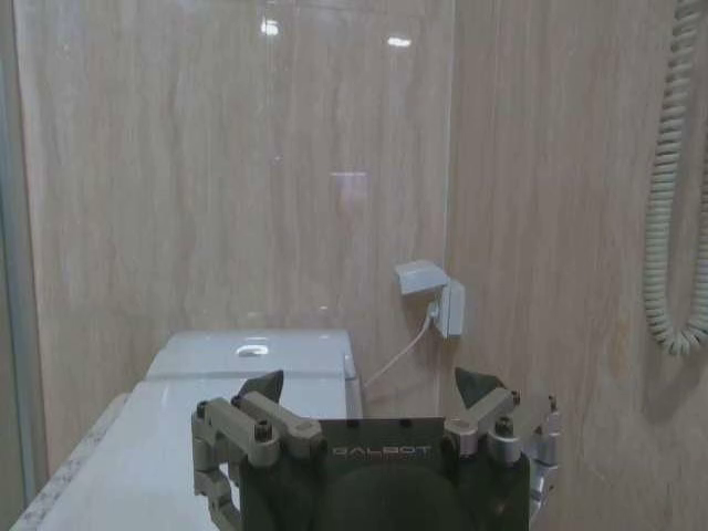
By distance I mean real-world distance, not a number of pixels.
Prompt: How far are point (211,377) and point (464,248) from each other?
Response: roughly 59.8 cm

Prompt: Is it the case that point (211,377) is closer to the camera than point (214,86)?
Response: Yep.

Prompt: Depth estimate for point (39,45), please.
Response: Looks like 85.7 cm.

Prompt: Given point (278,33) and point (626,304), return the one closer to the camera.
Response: Point (626,304), I think.

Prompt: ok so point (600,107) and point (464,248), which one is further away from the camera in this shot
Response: That's point (464,248).

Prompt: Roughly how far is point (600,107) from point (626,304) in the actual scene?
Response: My estimate is 18.7 cm.

